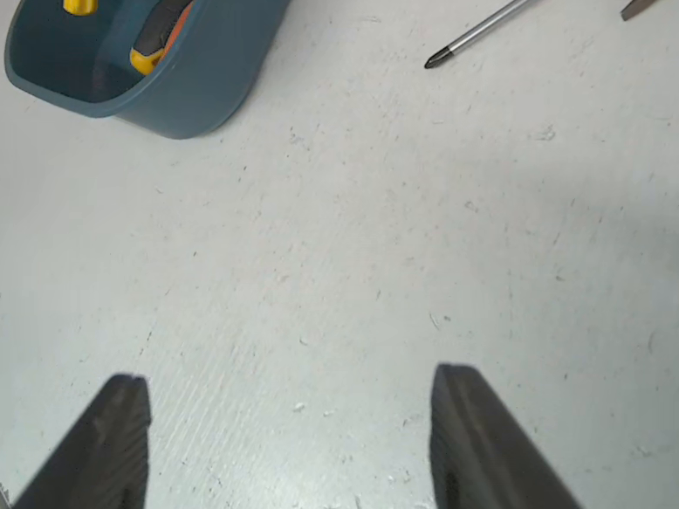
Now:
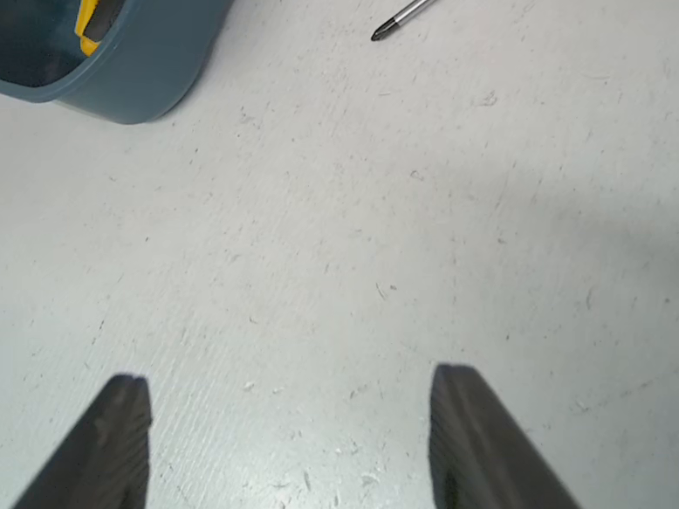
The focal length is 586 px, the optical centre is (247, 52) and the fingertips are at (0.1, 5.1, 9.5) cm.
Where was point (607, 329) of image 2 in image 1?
[670, 374]
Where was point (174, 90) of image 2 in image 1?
[224, 107]
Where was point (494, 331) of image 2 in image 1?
[552, 369]
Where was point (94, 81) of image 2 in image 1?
[150, 99]
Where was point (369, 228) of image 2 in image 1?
[422, 256]
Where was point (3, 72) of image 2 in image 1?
[61, 85]
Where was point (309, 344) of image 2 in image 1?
[360, 369]
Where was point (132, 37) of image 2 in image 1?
[187, 57]
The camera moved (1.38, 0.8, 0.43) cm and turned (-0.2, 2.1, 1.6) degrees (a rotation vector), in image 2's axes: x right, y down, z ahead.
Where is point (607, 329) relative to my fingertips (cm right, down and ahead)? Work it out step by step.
Same point in image 1: (670, 374)
Lens distortion: small
Without the rotation = (670, 374) rotated by (0.2, -2.1, -1.6) degrees = (646, 352)
Shift in x = 646 - 607 = 39 px
Pixels from centre = 646 - 247 = 399 px
Depth = (focal length * move right - pixels from centre * move ahead) / shift = (586 * 1.38 - 399 * 0.43) / 39 = (808.68 - 171.57) / 39 = 637.11 / 39 = 16.3 cm
Right of the camera ~ 10.0 cm
Down from the camera ~ 7.2 cm
From the fingertips = (right, down, depth) - fingertips = (10.0, 7.2, 16.3) - (0.1, 5.1, 9.5) = (9.9, 2.1, 6.8) cm
Would closing now pinch that exact spot? no
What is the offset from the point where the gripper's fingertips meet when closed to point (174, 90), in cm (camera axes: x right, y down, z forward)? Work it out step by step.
Same point in image 1: (224, 107)
Lens distortion: small
Without the rotation = (224, 107) rotated by (0.2, -2.1, -1.6) degrees = (204, 106)
Shift in x = 204 - 174 = 30 px
Pixels from centre = 204 - 247 = -43 px
Depth = (focal length * move right - pixels from centre * move ahead) / shift = (586 * 1.38 - (-43) * 0.43) / 30 = (808.68 - (-18.49)) / 30 = 827.17 / 30 = 27.6 cm
Right of the camera = (x - centre x) * depth / focal length = (174 - 247) * 27.6 / 586 = -3.4 cm
Down from the camera = (y - centre y) * depth / focal length = (90 - 52) * 27.6 / 586 = 1.8 cm
From the fingertips = (right, down, depth) - fingertips = (-3.4, 1.8, 27.6) - (0.1, 5.1, 9.5) = (-3.5, -3.3, 18.1) cm
Would closing now pinch that exact spot? no
